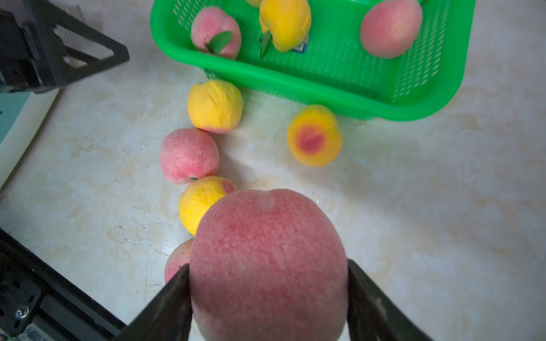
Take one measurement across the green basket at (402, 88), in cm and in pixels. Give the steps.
Physical size ~ 32.9 cm
Edges: (176, 60), (465, 60)
Size in pixels = 465 - 176 = 289 px
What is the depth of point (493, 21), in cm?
30.3
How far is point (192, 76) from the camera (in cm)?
34.3
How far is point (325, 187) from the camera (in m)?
0.287
